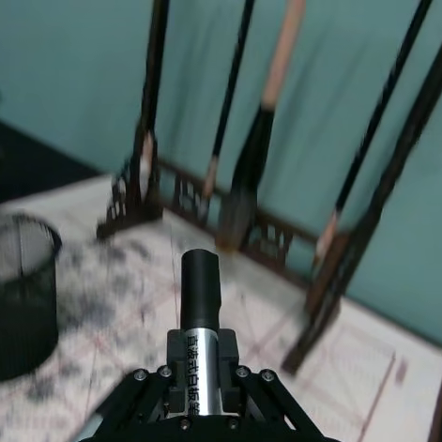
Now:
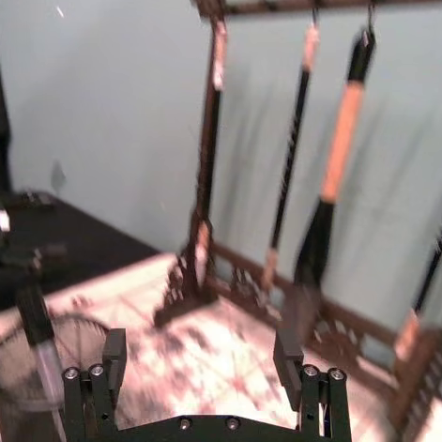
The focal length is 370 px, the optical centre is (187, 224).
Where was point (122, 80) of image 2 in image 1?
out of view
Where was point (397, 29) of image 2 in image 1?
out of view
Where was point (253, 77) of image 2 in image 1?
out of view
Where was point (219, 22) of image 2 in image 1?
out of view
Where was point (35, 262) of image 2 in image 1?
out of view
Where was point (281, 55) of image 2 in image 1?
out of view
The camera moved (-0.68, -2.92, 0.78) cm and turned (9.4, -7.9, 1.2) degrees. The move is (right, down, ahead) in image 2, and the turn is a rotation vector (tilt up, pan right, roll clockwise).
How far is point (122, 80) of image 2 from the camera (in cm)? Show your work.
Same point in image 1: out of view, so can't triangulate
Estimated depth: about 59.9 cm
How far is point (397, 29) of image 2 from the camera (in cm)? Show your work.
Same point in image 1: out of view, so can't triangulate
Estimated depth: about 34.7 cm
